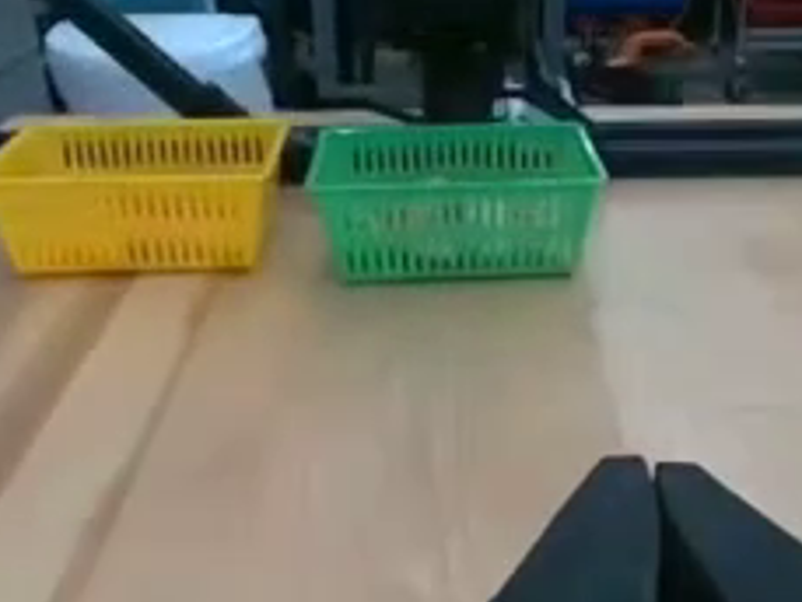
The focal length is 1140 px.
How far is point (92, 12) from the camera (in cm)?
69.2
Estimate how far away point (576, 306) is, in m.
0.573
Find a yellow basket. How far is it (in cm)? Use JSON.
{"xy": [117, 197], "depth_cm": 56.8}
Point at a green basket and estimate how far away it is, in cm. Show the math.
Position in the image: (460, 201)
Endpoints: (320, 206), (597, 199)
Size in the image = sqrt((597 - 320)^2 + (206 - 199)^2) = 277 px
True size: about 13.8 cm
Depth = focal length * true size / size in the image = 1140 * 13.8 / 277 = 56.8 cm
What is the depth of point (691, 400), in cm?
48.2
